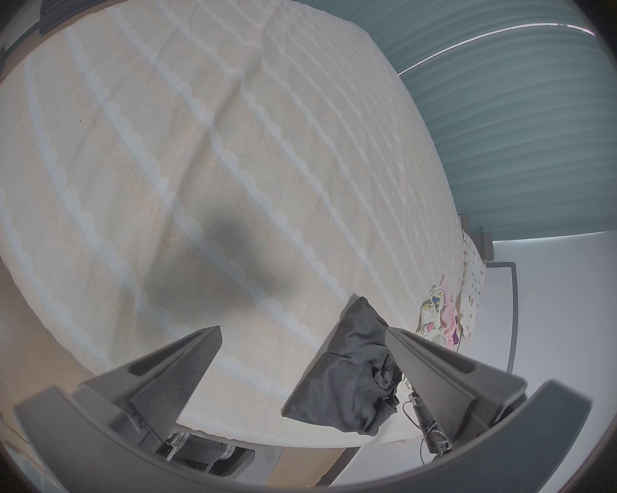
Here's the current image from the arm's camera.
Prompt: Point (176, 175) is how far from the camera (centimeters)? No need to be exact. Just the number.
Response: 13

Prompt: Looking at this photo, is point (146, 263) or point (393, 258) farther from where the picture was taken?
Response: point (393, 258)

Prompt: Which is the more faraway one, point (153, 204) or point (290, 373)?
Response: point (290, 373)

Prompt: Has point (281, 103) got more than 48 cm of space between it and the camera?
Response: no

